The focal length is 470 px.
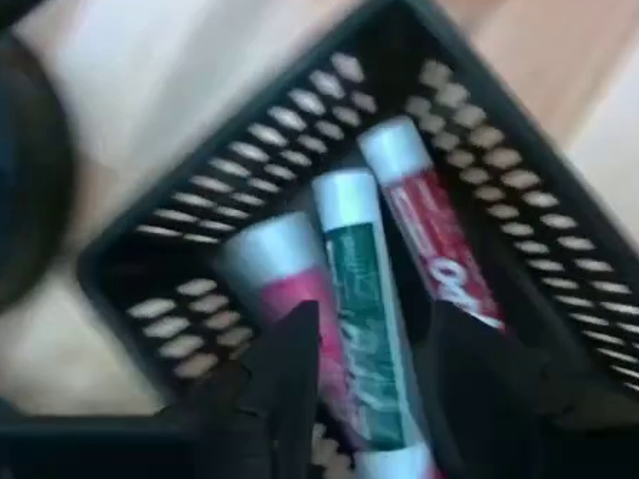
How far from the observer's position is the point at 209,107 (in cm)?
17.0

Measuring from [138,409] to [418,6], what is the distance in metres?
0.167

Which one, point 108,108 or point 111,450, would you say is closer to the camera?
point 111,450

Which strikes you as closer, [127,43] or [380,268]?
[380,268]

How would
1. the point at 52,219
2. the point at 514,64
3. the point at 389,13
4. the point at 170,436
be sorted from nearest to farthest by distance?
the point at 170,436, the point at 389,13, the point at 514,64, the point at 52,219

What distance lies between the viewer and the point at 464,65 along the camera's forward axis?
10.7cm

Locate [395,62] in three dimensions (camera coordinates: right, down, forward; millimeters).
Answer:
(21, -49, 129)

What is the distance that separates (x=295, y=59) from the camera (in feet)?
0.373

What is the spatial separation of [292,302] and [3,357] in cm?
12.7

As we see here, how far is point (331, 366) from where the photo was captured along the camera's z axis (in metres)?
0.143

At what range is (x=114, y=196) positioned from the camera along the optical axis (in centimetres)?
17.8

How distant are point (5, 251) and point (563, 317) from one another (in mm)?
191

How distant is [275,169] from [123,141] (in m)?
0.069

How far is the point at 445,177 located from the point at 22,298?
0.167 m

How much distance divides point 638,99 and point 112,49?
0.184 meters

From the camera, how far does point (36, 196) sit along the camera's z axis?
166 millimetres

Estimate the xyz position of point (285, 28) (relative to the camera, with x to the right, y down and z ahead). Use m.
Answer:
(-0.012, -0.074, 0.164)

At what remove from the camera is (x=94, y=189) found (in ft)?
0.587

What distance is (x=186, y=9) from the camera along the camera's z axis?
16.9 cm

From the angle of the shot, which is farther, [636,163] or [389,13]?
[636,163]

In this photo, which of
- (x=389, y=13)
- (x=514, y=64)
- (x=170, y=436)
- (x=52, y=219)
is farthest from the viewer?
(x=52, y=219)

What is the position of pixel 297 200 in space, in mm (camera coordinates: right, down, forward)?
(-8, -14, 164)

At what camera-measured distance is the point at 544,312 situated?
153 mm
